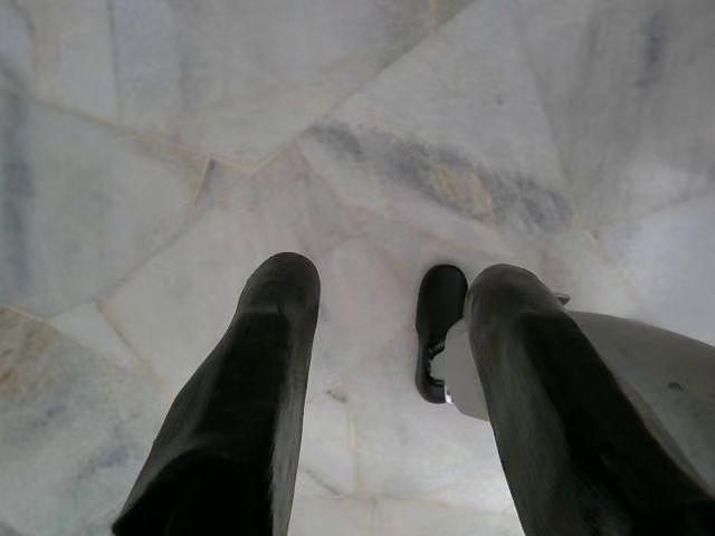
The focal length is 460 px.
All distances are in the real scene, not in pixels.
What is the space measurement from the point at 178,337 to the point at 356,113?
420 millimetres

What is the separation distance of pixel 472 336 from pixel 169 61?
27.40 inches

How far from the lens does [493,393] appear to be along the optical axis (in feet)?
0.290

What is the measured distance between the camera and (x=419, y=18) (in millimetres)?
625

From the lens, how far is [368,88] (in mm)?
636

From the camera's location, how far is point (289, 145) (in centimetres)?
64.8

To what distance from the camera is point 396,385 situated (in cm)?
67.0

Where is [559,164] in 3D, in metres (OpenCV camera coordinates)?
(0.276, -0.147, 0.634)

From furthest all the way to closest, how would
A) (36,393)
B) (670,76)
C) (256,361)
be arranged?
1. (36,393)
2. (670,76)
3. (256,361)

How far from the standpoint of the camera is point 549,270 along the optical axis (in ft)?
2.120

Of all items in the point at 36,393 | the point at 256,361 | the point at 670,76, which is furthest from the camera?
the point at 36,393

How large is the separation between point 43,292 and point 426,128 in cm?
61.7

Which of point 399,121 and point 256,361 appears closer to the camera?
point 256,361

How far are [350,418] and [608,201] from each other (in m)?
0.485

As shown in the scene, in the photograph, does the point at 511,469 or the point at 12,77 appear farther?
the point at 12,77

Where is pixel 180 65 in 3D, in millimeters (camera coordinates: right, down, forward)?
(-261, -294, 647)

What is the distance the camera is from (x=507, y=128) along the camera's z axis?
63.2 cm

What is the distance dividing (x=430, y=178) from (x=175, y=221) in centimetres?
37.4

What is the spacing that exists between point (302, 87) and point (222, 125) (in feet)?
0.414

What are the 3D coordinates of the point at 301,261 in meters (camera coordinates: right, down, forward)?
(-0.014, -0.002, 0.102)

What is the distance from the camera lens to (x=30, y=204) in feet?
2.196

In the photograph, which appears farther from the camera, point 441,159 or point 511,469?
point 441,159

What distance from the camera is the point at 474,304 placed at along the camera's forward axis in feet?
0.336
